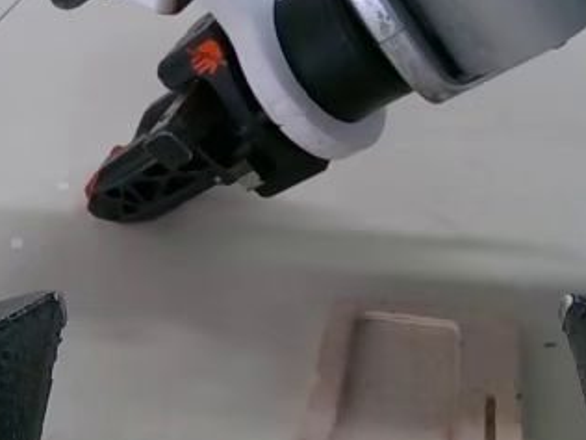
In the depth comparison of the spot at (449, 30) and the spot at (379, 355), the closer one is the spot at (449, 30).
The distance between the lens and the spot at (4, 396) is 7.7 cm.
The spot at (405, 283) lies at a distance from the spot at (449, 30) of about 9.2 cm.
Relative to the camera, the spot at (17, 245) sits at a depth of 27.0 cm.
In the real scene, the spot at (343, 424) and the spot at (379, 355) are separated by 2.8 cm, point to point.
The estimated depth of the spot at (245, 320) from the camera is 24.1 cm.
